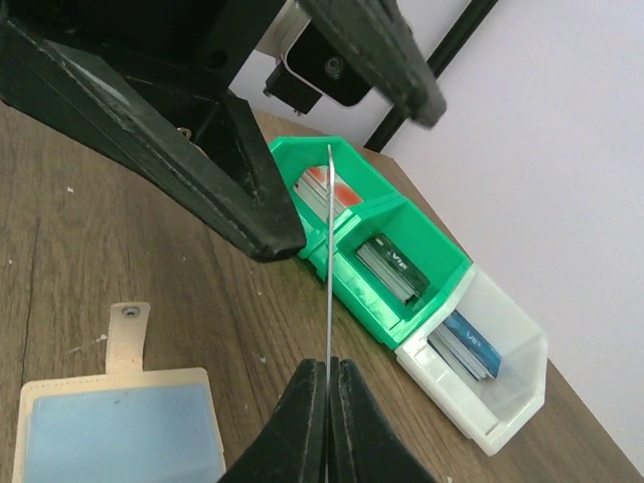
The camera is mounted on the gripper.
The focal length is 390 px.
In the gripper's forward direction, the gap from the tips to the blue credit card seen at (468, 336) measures 30.8 cm.
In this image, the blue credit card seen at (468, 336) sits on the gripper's right.
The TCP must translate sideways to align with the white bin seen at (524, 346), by 23.6 cm to the right.
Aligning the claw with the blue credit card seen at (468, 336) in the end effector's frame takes 17.3 cm to the right and 23.1 cm down.
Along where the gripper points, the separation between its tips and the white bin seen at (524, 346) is 29.6 cm.
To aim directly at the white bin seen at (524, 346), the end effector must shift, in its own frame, down.
